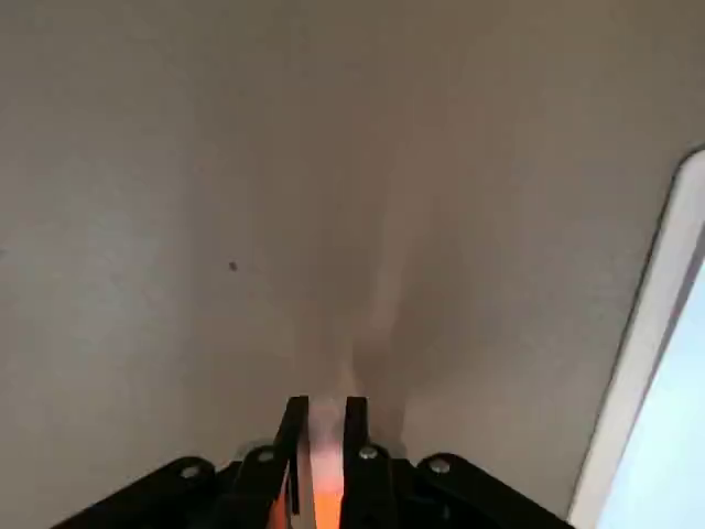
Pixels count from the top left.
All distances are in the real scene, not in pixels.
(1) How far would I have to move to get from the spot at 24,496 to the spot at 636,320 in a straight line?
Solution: 29.1 centimeters
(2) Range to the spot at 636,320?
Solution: 15.5 centimeters
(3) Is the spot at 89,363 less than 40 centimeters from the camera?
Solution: yes
